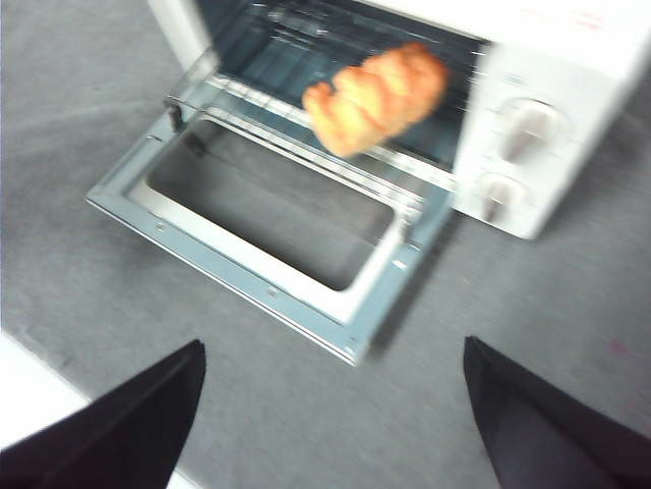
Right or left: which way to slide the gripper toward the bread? right
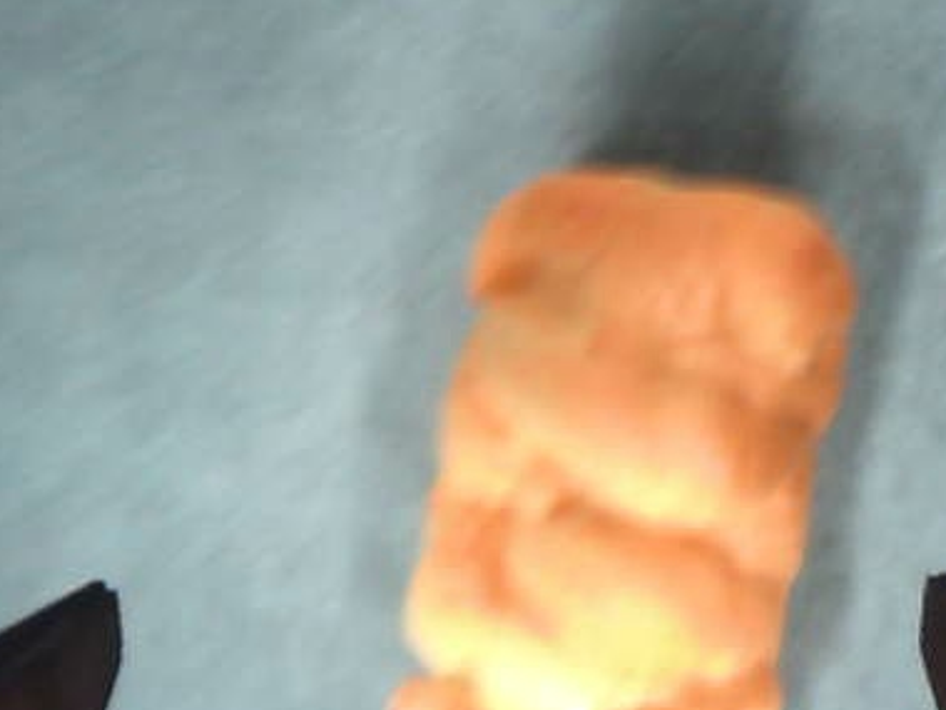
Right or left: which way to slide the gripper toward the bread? right
